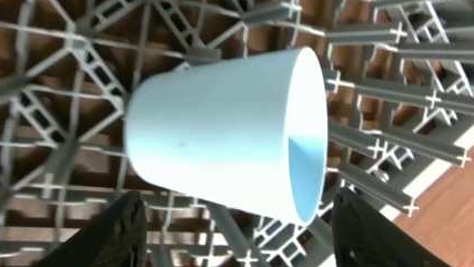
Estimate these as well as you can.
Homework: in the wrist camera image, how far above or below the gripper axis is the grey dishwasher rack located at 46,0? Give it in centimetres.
That's 2.4 centimeters up, gripper frame.

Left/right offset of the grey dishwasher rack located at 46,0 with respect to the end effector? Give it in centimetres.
It's 12.4 centimeters left.

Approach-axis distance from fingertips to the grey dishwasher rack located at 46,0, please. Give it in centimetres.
16.9 centimeters.

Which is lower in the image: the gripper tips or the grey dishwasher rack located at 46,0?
In the image, the gripper tips appear lower than the grey dishwasher rack located at 46,0.

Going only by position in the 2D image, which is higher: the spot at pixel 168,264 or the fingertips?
In the 2D image, the fingertips appear higher than the spot at pixel 168,264.

